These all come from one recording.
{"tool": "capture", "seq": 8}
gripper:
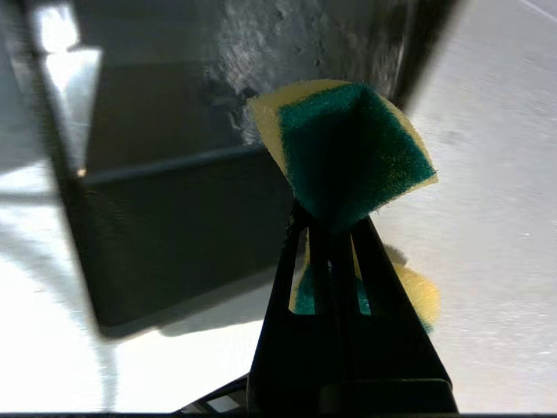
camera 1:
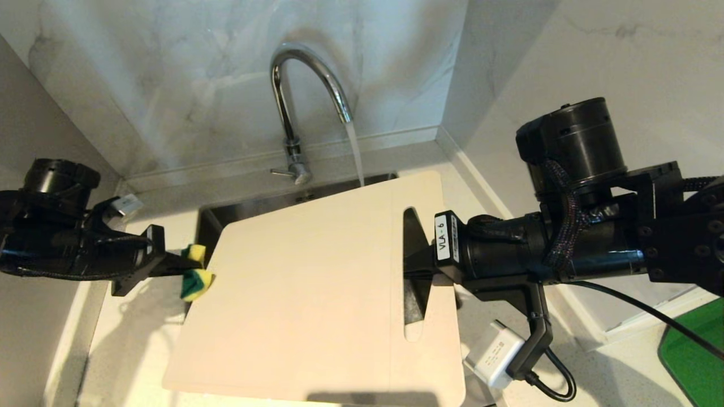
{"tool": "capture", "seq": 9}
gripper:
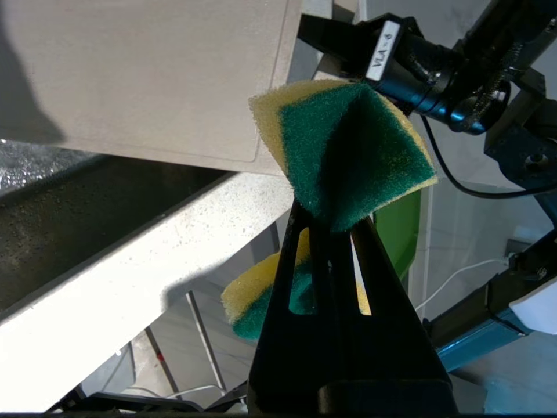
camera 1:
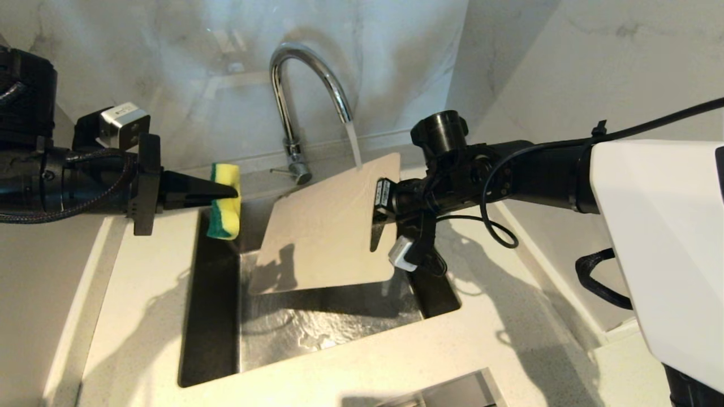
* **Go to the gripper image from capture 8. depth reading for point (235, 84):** 43.2 cm
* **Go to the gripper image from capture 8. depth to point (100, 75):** 36.6 cm
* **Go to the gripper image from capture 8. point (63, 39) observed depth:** 34.3 cm
